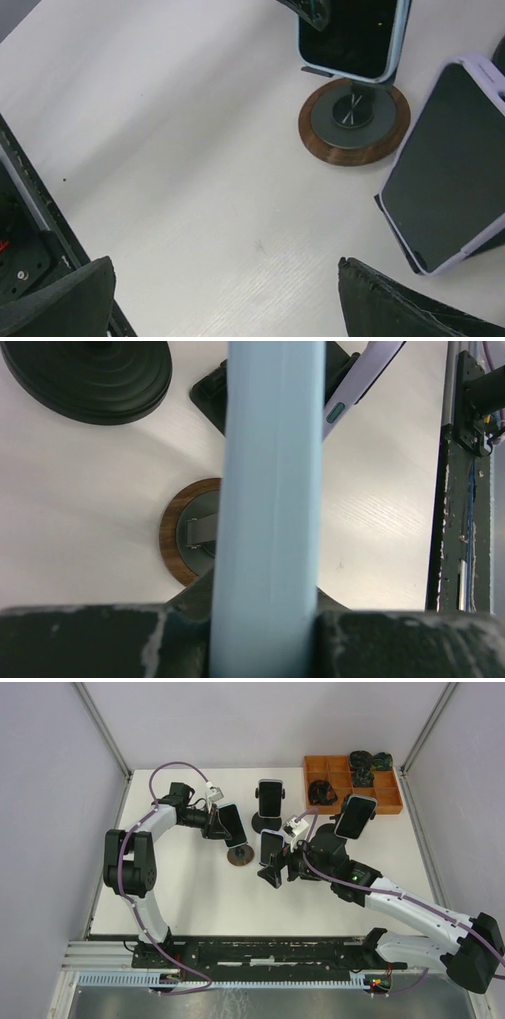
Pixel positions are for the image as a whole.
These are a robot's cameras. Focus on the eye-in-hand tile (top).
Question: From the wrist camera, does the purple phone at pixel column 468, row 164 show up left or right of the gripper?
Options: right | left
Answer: right

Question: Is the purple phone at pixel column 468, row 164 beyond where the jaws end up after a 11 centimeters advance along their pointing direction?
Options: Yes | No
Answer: No

